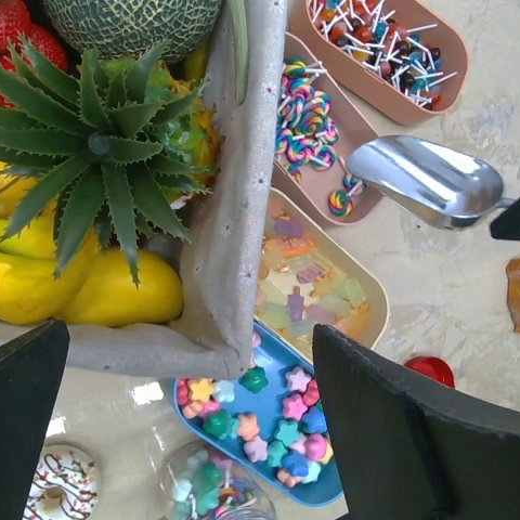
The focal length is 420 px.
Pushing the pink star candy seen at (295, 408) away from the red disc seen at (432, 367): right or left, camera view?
Left
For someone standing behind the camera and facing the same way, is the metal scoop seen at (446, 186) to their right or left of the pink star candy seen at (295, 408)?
Right
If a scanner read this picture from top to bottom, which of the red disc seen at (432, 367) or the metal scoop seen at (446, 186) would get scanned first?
The metal scoop
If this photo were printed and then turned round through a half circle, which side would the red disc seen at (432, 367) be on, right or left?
Left
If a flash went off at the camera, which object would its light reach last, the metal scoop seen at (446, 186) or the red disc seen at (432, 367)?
The red disc
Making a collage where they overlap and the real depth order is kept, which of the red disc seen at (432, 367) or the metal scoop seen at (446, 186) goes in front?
The metal scoop
